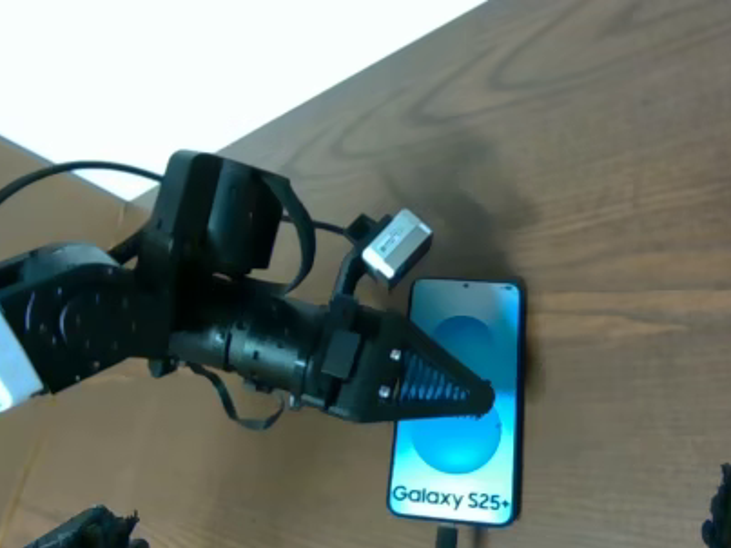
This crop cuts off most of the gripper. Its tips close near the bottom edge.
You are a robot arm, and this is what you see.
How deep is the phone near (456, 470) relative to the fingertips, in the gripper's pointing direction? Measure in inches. The phone near (456, 470): 8.4in.
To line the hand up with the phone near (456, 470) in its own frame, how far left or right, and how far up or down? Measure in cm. The gripper should go 3.5cm to the right and 15.6cm down.
